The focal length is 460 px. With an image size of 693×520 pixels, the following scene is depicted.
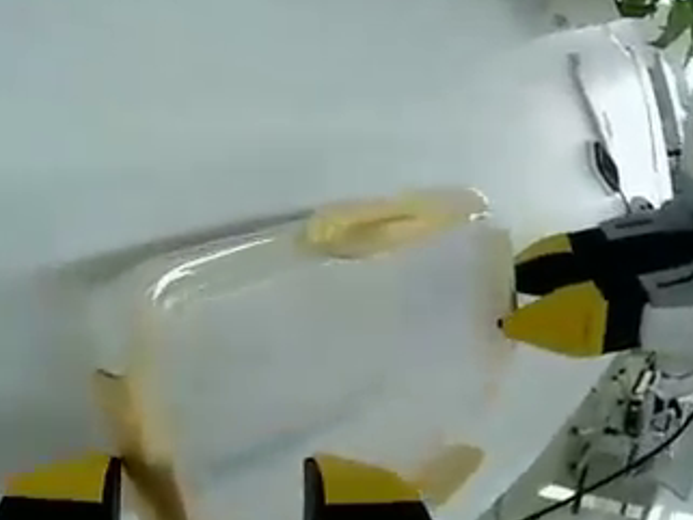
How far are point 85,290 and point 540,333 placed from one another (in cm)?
18.5

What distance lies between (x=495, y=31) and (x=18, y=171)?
1.378 feet

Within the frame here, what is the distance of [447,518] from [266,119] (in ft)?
1.047

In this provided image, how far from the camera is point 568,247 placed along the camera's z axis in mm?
218

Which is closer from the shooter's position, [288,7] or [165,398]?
[165,398]

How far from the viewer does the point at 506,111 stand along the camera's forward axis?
1.253 ft

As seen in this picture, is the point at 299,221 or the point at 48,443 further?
the point at 299,221

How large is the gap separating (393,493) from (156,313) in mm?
121

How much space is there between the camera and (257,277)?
202 mm

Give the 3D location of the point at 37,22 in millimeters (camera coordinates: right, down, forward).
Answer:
(-121, -101, 138)

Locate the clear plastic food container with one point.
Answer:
[311, 361]

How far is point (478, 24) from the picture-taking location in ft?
1.209

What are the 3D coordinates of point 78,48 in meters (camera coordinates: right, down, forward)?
(-0.106, -0.090, 0.150)

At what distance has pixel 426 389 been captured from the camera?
11.28 inches

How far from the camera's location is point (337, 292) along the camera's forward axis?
234 mm

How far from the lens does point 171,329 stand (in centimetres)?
17.5

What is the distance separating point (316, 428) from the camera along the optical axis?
224 mm

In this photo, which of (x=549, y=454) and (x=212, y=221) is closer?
(x=212, y=221)
